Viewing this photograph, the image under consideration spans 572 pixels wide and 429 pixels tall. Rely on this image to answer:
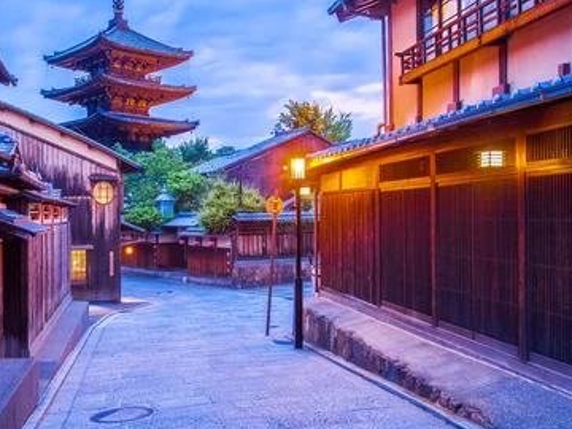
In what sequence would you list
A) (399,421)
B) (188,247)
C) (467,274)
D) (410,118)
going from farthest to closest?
(188,247) > (410,118) > (467,274) > (399,421)

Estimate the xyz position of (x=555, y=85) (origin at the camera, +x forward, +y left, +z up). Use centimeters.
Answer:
(679, -300, 145)

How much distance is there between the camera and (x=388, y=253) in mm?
13026

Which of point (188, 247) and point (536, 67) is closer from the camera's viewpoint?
point (536, 67)

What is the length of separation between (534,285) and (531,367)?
3.82 ft

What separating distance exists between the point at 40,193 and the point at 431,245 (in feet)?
34.3

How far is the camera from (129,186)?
148 ft

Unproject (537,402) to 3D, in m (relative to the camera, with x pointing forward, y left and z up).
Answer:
(7.62, -3.17, -2.38)

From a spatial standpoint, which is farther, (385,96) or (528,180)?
(385,96)

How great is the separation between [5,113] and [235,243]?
15481 mm

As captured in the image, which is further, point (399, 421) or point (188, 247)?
point (188, 247)

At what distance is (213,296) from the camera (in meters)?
31.2

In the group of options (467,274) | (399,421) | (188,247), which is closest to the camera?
(399,421)

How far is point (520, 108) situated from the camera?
7.79 metres

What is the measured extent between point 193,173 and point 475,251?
35.5 meters

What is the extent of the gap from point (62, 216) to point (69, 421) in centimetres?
1313

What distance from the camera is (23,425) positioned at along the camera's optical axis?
7.95 m

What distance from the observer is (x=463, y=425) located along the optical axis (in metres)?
7.61

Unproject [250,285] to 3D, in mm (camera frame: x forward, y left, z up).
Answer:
(35196, 2197, -4278)

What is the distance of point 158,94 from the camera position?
4392 centimetres

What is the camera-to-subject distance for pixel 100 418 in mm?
8476

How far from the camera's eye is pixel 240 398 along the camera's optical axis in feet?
30.9

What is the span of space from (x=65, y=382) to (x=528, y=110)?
9351mm
